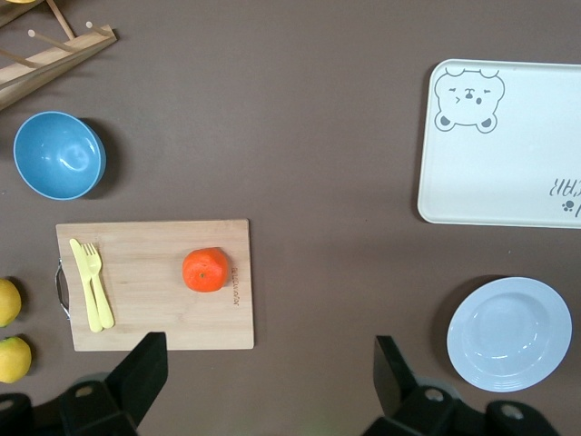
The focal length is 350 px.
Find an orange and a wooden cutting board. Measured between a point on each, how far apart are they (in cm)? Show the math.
Orange: pixel (204, 268), depth ≈ 55.4 cm
Wooden cutting board: pixel (142, 253), depth ≈ 60.9 cm
Offset in the image plane ≈ 12.4 cm
Depth offset = 60.9 - 55.4 = 5.5 cm
Straight-line distance = sqrt(offset in the image plane^2 + depth offset^2) = sqrt(12.4^2 + 5.5^2) = 13.6 cm
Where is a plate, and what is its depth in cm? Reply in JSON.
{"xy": [509, 331], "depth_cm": 64.5}
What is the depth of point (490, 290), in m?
0.613
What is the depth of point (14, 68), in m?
0.528
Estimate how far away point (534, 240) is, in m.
0.619
